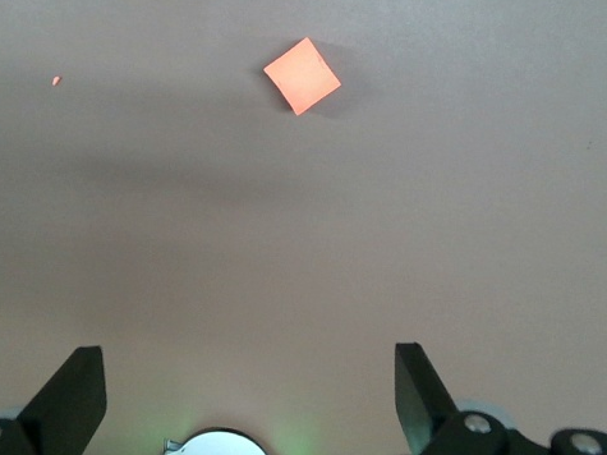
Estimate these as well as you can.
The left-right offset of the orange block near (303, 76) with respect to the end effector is 38 millimeters to the right.
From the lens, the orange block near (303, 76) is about 558 millimeters away.
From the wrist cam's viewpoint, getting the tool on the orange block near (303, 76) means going up.
